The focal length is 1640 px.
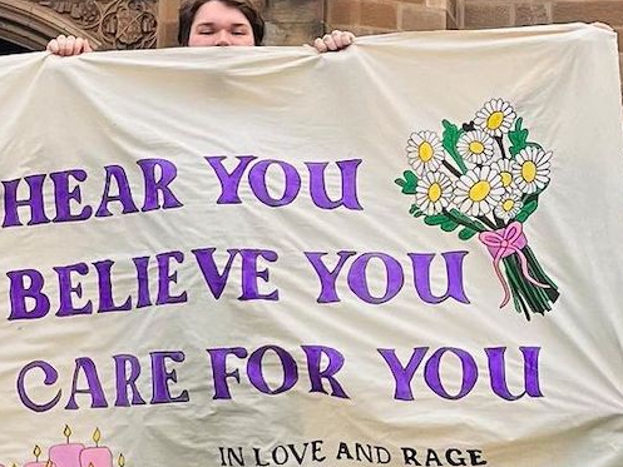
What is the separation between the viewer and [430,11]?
1239cm

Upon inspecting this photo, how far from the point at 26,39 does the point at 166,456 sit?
10.3 m

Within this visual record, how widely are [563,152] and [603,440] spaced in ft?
2.43

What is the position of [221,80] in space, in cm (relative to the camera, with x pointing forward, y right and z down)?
(436, -24, -41)

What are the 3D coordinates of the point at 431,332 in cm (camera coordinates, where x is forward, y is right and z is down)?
(418, 31, 25)

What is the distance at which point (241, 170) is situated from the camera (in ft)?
14.1

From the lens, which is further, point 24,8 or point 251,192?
point 24,8

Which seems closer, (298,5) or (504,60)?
(504,60)

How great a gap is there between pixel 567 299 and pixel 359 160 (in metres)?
0.65

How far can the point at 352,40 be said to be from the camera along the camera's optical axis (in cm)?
438

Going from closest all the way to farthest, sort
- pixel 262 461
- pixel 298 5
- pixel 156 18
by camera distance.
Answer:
pixel 262 461 → pixel 298 5 → pixel 156 18

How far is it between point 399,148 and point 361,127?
4.5 inches

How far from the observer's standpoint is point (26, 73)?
4400 millimetres

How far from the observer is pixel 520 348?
4.14 m

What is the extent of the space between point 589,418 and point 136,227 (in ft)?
4.12

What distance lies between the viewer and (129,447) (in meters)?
4.13

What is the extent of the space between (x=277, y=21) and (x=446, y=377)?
766 centimetres

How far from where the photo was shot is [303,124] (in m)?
4.35

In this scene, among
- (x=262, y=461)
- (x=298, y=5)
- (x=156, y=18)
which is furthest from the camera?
(x=156, y=18)

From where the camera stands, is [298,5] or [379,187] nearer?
[379,187]

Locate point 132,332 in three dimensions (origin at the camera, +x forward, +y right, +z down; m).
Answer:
(4.20, -0.46, 0.26)

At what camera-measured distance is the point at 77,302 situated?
4.24 m

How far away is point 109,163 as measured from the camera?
14.2 ft
